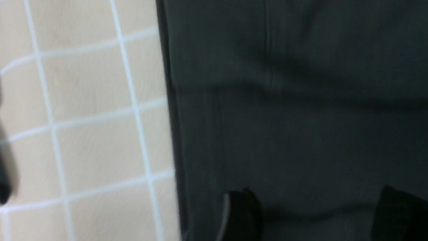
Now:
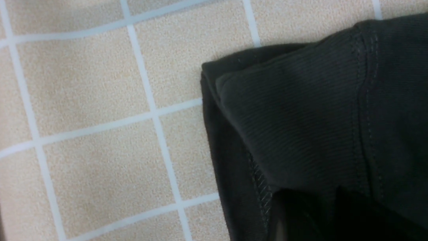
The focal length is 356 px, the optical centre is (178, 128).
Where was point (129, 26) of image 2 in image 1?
out of view
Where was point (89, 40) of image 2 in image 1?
out of view
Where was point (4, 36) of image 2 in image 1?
out of view
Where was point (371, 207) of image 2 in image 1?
on the gripper
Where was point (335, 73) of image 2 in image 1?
out of view
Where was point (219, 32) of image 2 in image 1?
out of view
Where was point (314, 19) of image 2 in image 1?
out of view
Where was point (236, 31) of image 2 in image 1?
out of view
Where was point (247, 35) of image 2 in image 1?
out of view
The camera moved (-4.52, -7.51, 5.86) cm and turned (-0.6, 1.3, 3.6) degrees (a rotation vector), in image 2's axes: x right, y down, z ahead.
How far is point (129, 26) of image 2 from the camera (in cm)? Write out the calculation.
Match in image 1: out of view, so can't triangulate
Estimated depth ≈ 13.8 cm
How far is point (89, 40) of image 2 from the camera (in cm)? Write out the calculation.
Match in image 1: out of view, so can't triangulate
Estimated depth ≈ 13.9 cm
